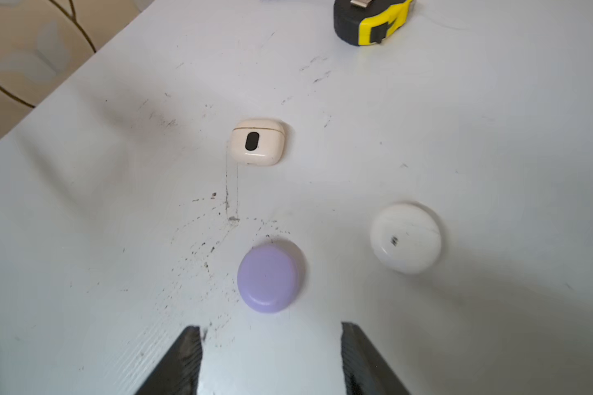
remaining end effector advance to the white case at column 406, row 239 = 110 mm.
fingertip-to-white case lateral offset = 104 mm right.
